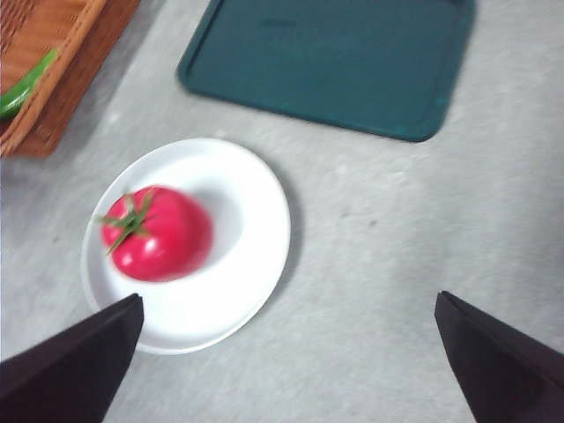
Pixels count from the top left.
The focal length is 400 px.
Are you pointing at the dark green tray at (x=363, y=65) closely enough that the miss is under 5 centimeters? no
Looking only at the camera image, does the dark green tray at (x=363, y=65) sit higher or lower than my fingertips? higher
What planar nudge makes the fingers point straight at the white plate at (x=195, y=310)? 7.7 centimeters left, then 12.2 centimeters down
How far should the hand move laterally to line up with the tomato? 9.6 centimeters left
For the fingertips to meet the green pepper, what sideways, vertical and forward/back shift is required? 28.0 centimeters left, then 3.2 centimeters up, then 31.2 centimeters forward
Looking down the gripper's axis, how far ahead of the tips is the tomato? 15.9 centimeters
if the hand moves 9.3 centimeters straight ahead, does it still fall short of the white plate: yes
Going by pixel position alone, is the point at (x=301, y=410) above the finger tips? no
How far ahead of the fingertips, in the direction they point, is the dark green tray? 28.7 centimeters
